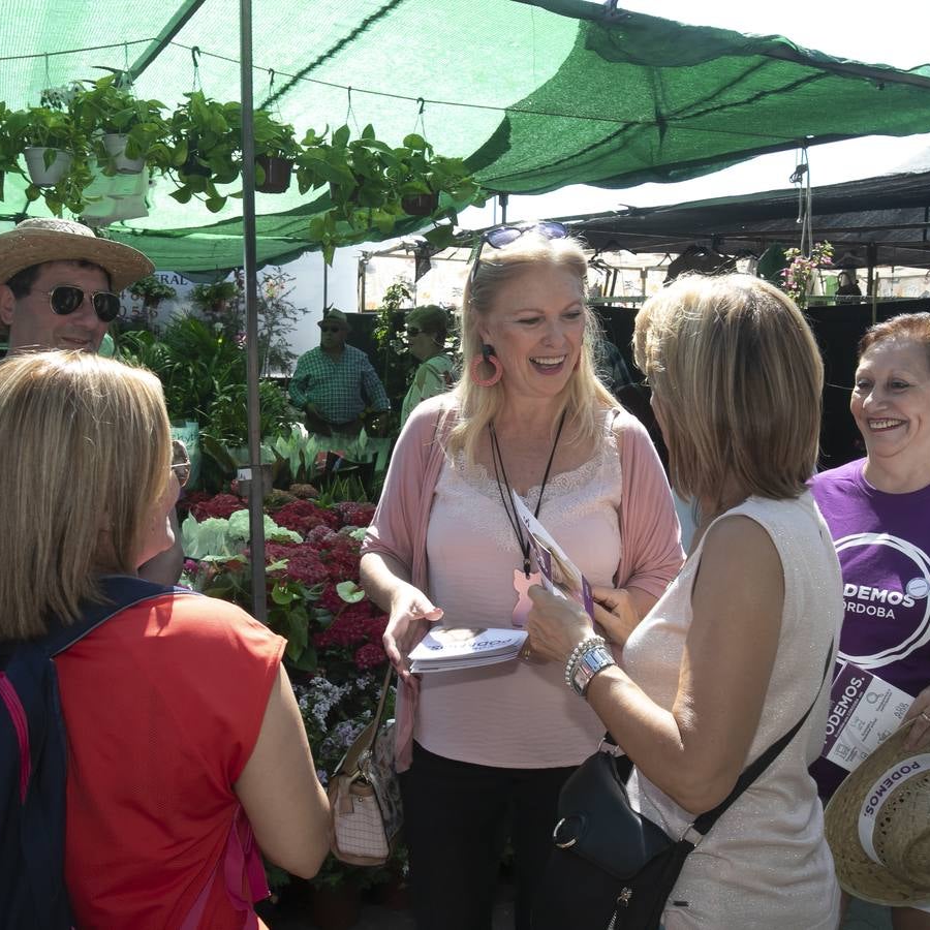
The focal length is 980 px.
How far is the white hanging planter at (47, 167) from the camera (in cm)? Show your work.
Edges: (23, 158), (72, 158)
True size ~ 16.9 cm
Apparent size = 72 - 23 = 49 px
Distance = focal length * true size / apparent size = 980 * 16.9 / 49 = 338.0 cm
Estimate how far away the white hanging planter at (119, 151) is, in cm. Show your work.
Edges: (114, 133), (132, 173)
True size ~ 14.6 cm
Apparent size = sqrt((132 - 114)**2 + (173 - 133)**2) = 44 px
Distance = focal length * true size / apparent size = 980 * 14.6 / 44 = 325.2 cm
